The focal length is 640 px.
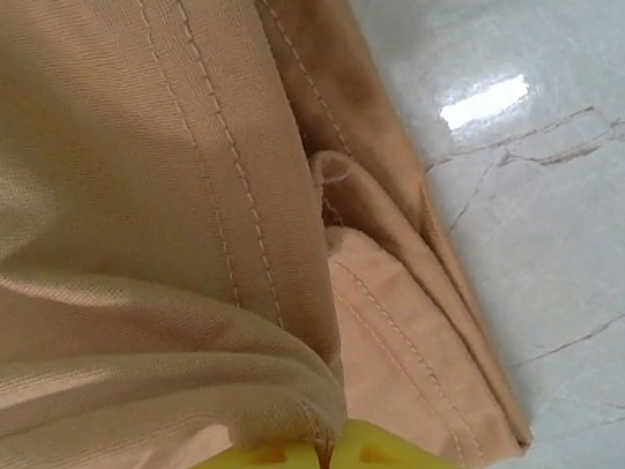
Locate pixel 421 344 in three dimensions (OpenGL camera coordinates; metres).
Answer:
(0.026, -0.026, -0.154)

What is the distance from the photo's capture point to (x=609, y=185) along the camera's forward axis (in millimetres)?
137

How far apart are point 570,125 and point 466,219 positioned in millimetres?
29

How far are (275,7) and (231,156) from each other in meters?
0.03

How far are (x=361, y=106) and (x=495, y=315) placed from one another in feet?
0.23

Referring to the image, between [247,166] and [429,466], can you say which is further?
[247,166]

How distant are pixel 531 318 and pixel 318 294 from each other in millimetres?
76

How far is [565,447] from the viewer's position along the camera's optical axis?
19.2 centimetres

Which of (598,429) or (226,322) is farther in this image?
(598,429)

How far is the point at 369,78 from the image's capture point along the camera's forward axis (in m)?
0.12

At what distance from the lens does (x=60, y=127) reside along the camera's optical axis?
104 mm

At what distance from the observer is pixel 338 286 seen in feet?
0.46

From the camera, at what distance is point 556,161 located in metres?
0.13

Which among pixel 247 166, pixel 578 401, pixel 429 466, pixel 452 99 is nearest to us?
pixel 429 466

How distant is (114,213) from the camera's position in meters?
0.11

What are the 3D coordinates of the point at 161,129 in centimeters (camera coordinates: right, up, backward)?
(-2.4, 1.7, -10.2)

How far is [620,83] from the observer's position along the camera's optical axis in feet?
0.41

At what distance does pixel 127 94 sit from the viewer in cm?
10.0

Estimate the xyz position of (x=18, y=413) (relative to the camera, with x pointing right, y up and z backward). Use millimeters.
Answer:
(-57, -35, -125)

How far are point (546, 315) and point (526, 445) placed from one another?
0.152ft

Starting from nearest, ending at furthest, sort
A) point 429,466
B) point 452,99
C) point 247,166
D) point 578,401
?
1. point 429,466
2. point 247,166
3. point 452,99
4. point 578,401

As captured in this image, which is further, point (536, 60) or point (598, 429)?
point (598, 429)
